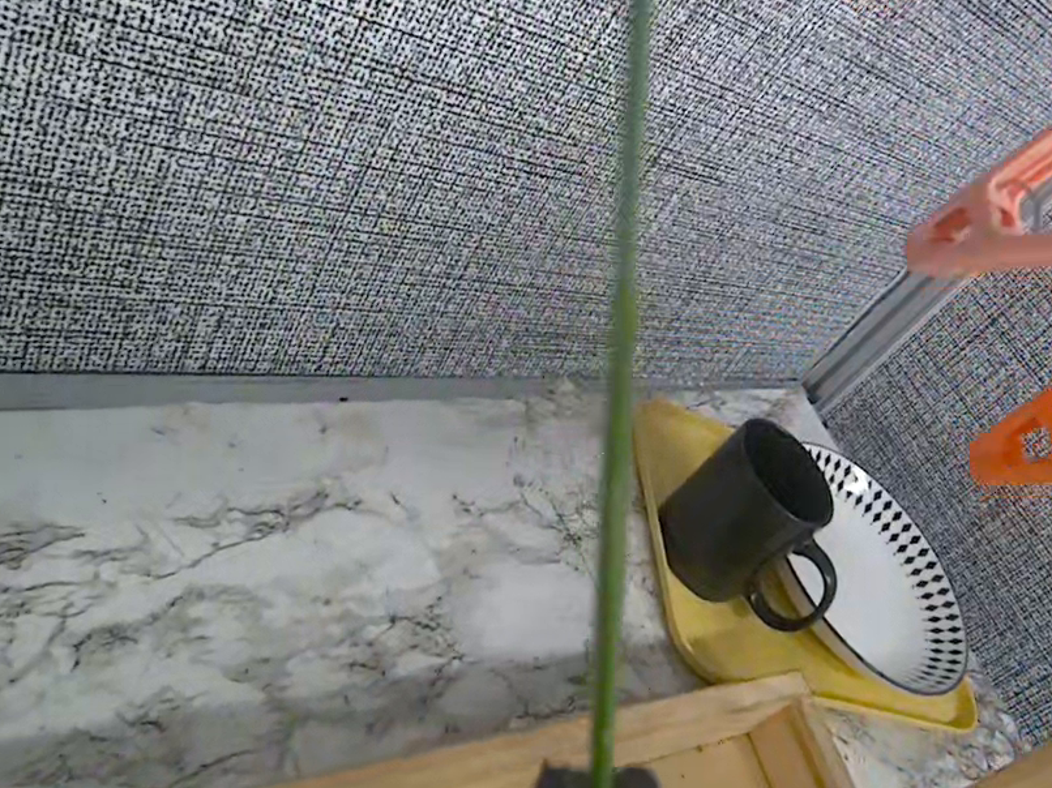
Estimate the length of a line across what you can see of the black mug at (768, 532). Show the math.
True size ≈ 11.0 cm
Edge pixels: (703, 598), (824, 477)
Apparent size = √((824 − 703)² + (598 − 477)²) = 171 px
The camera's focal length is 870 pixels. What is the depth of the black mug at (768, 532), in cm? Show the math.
Depth = focal length × true size ÷ apparent size = 870 × 11.0 ÷ 171 = 56.0 cm
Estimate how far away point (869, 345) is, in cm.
89.2
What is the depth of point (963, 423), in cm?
83.7
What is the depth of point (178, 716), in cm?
36.2
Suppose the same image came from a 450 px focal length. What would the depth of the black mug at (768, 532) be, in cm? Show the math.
Depth = focal length × true size ÷ apparent size = 450 × 11.0 ÷ 171 = 28.9 cm
